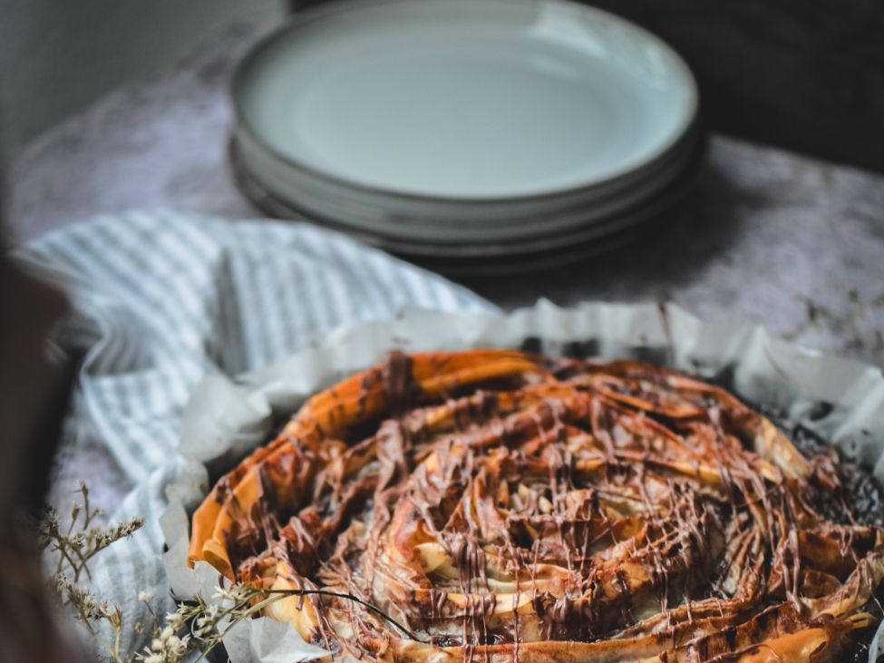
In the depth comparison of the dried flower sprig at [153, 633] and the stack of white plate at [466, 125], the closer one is the dried flower sprig.
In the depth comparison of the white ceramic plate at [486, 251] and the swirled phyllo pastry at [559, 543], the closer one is the swirled phyllo pastry.
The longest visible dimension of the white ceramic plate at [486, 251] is 19.2cm.
